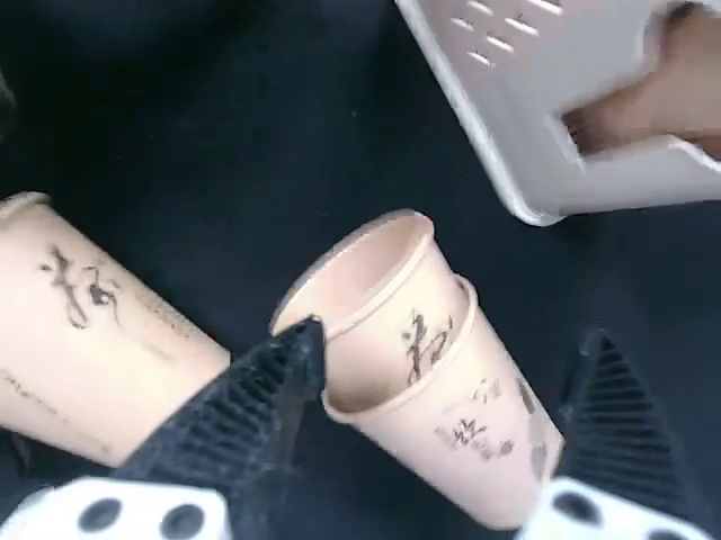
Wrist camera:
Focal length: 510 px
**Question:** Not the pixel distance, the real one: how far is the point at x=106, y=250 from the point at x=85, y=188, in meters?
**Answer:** 0.026 meters

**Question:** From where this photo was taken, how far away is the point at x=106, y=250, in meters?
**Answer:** 0.207 meters

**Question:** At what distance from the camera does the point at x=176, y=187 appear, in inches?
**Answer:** 8.4 inches

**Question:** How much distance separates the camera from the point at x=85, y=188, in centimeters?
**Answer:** 20.5 centimeters

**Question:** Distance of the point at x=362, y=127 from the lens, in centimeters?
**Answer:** 23.6 centimeters

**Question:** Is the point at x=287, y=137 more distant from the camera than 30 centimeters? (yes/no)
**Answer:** no

